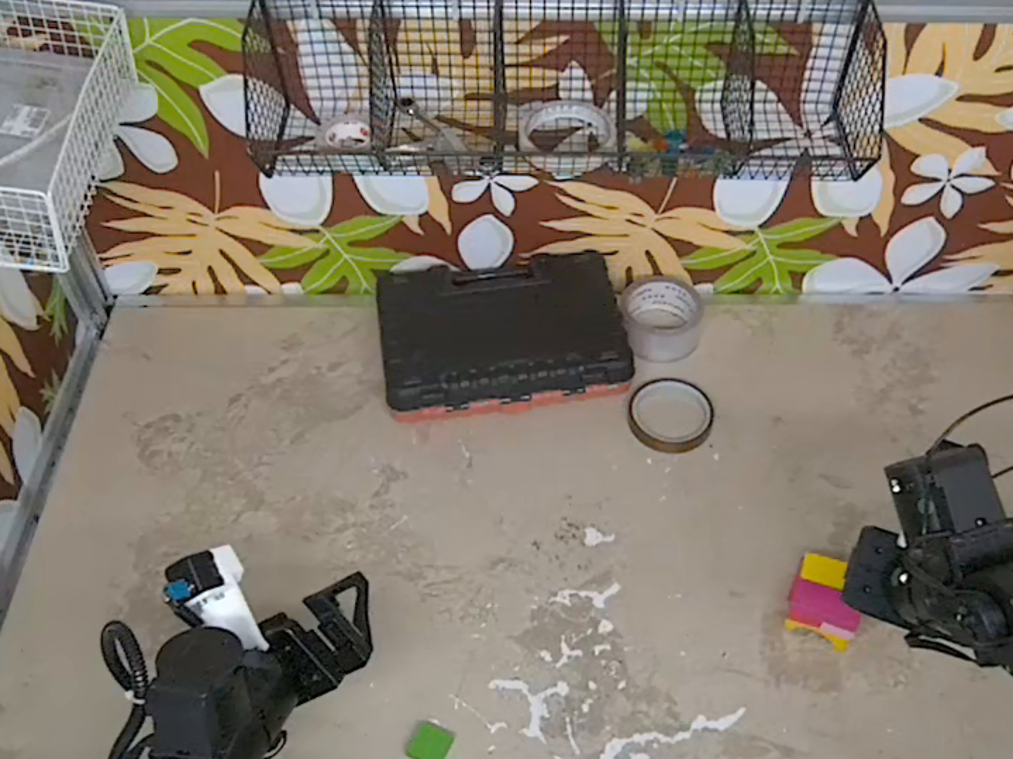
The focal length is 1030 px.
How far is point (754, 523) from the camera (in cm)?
103.9
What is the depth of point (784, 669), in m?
0.933
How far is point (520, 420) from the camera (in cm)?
111.0
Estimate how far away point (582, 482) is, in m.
1.075
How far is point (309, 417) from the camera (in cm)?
112.2
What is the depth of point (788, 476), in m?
1.060
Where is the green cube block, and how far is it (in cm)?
(430, 744), 89.5 cm
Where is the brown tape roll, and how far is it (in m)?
(671, 416), 1.113 m
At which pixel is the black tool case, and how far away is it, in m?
(450, 342), 1.137 m
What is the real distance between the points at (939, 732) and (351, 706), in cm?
52.1
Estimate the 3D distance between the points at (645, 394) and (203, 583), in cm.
53.5
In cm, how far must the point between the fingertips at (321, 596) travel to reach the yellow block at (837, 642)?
46.1
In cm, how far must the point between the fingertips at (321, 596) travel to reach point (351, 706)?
11.8
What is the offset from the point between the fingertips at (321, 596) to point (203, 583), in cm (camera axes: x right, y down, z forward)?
-6.5, -3.0, -11.1
